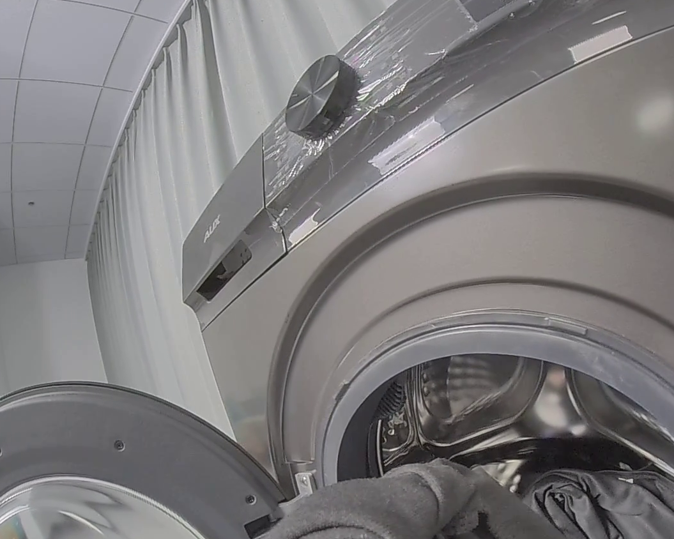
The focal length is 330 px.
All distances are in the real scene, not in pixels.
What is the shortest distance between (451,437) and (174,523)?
1.417 feet

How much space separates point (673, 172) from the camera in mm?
100

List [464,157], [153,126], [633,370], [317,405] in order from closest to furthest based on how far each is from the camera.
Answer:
[633,370] → [464,157] → [317,405] → [153,126]

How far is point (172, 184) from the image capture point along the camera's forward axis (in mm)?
1750

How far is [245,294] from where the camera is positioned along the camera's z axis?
1.050 ft

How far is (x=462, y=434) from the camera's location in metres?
0.47

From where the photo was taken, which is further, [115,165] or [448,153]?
[115,165]

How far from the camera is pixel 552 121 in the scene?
136mm

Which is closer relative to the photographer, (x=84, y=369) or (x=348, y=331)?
(x=348, y=331)

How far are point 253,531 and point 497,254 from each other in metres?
0.31

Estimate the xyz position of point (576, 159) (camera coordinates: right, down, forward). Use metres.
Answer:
(0.106, -0.057, 0.130)

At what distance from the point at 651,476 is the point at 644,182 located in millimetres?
396

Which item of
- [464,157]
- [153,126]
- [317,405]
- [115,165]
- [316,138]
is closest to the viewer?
[464,157]

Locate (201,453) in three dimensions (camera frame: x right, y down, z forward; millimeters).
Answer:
(-128, 158, 263)

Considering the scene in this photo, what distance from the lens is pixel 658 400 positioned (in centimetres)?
10.0

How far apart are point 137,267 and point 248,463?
92.22 inches

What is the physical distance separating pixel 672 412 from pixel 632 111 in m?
0.14

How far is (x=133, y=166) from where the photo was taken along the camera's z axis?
2407 mm

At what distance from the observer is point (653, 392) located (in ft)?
0.34

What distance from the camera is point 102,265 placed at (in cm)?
324.9

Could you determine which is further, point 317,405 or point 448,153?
point 317,405

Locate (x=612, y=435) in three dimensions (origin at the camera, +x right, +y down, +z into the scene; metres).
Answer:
(0.352, 0.198, 0.298)

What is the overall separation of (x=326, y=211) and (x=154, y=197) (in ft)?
6.88
